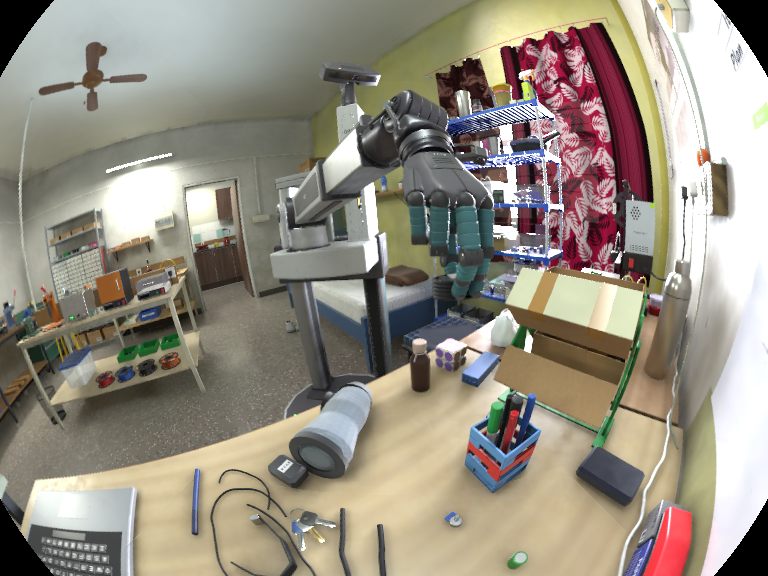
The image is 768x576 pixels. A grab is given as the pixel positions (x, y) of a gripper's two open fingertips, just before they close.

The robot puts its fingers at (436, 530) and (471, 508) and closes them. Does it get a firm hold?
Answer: Yes

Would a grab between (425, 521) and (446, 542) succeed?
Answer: No

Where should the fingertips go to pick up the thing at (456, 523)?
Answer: [[438, 505], [470, 535]]

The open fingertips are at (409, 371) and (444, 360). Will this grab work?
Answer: No

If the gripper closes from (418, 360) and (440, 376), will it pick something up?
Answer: No

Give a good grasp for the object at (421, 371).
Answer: [[407, 356], [431, 355]]

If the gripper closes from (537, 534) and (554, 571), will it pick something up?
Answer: No

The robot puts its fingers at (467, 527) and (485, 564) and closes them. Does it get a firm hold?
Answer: No

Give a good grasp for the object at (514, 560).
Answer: [[504, 553], [525, 571]]

